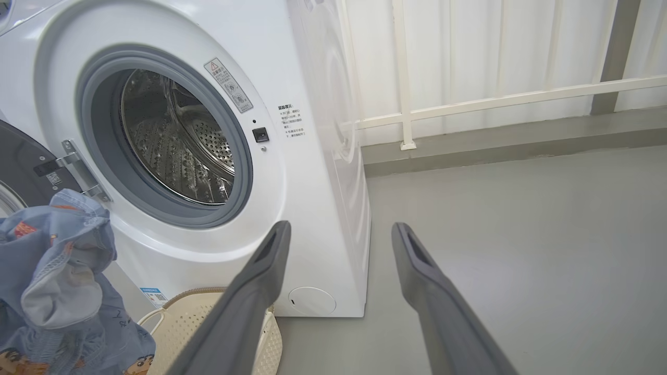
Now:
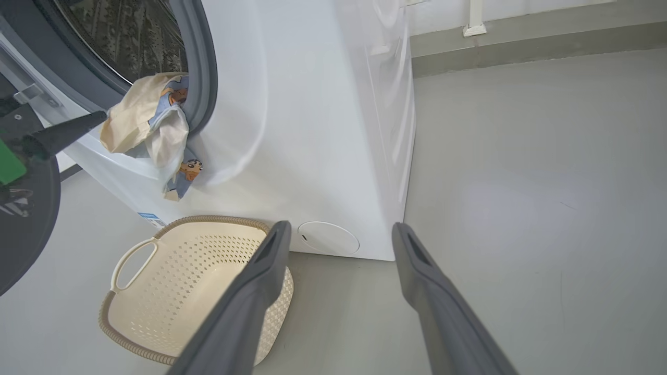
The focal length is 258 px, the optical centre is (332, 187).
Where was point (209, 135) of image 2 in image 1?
[235, 223]
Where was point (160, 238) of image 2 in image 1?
[168, 308]
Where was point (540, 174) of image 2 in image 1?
[457, 248]
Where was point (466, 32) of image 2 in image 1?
[402, 147]
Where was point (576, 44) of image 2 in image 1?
[476, 157]
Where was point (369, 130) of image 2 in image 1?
[342, 222]
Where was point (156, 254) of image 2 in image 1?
[162, 323]
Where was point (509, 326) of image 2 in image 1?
hidden
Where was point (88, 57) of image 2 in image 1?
[144, 167]
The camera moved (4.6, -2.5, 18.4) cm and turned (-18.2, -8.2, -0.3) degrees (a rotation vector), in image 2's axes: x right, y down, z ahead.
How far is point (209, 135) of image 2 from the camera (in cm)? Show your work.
Same point in image 1: (235, 223)
Lens distortion: small
Corrected for the turn = (235, 223) rotated by (18.2, 8.2, 0.3) degrees = (275, 140)
Disparity in x = 275 - 209 = 66 px
Pixels from centre = 275 - 332 = -57 px
Depth = (focal length × move right - pixels from centre × move ahead) / disparity = (258 × 4.6 - (-57) × 18.4) / 66 = (1186.8 - (-1048.8)) / 66 = 2235.6 / 66 = 33.9 cm
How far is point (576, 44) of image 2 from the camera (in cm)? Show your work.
Same point in image 1: (476, 157)
Lens distortion: too large to triangulate
Depth ≈ 68.8 cm
